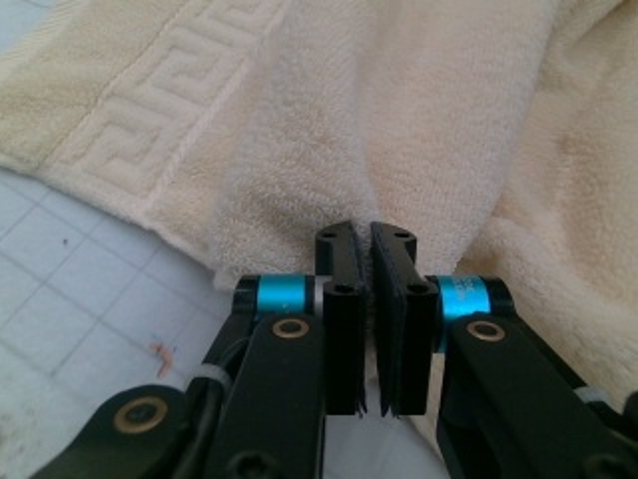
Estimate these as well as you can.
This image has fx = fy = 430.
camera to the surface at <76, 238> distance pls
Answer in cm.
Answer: Somewhere near 14.6 cm.
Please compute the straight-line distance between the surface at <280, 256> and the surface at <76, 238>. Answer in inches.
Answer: They're about 2.9 in apart.
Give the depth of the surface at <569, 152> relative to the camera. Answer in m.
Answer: Looks like 0.176 m.
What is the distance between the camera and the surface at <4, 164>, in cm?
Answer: Looks like 15.8 cm.
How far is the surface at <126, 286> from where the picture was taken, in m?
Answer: About 0.140 m.
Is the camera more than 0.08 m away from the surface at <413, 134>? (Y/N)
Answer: Y
